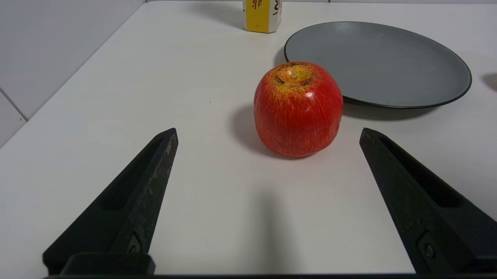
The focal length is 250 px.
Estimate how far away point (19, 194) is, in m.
0.206
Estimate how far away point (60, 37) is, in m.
0.311
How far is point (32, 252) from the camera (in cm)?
17.4
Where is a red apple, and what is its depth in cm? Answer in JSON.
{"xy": [298, 108], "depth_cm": 18.7}
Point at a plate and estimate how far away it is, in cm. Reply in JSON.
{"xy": [378, 64], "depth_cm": 33.5}
